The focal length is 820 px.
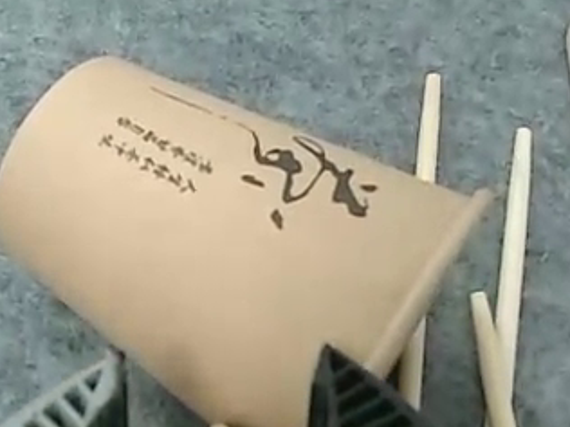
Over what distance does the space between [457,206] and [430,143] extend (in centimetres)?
10.4

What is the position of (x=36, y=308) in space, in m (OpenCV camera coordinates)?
(-0.062, 0.024, 0.201)

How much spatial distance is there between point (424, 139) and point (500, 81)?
1.57 inches

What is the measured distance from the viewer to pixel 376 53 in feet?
0.911

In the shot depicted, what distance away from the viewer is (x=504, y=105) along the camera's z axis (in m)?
0.274

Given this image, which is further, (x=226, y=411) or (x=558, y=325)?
(x=558, y=325)

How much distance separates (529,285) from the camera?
227mm

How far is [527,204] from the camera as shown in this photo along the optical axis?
0.786ft

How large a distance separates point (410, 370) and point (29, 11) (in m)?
0.164

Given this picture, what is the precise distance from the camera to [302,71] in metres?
0.270

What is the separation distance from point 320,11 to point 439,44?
0.135 ft

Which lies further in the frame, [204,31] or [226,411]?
[204,31]

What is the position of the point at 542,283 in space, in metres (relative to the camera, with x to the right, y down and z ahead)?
(0.069, 0.019, 0.228)

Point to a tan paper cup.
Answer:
(224, 249)

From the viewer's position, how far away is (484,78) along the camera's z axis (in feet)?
0.914

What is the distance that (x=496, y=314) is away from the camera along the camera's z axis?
22.0cm

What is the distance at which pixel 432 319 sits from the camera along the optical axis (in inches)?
8.68
